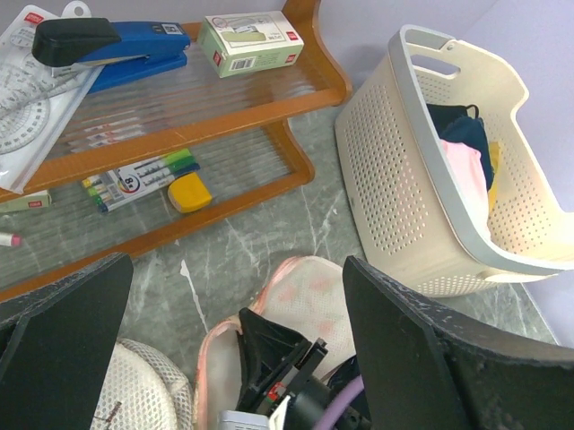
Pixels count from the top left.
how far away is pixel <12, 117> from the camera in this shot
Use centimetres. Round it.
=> It's about 28 cm away.
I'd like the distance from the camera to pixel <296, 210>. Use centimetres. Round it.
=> Its depth is about 58 cm.
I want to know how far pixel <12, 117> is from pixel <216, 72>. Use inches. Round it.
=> roughly 8 in
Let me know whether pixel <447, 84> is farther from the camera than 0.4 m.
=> yes
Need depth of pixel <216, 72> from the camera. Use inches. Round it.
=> Pixel <216, 72> sits about 16 in away.
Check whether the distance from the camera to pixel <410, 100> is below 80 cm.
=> yes
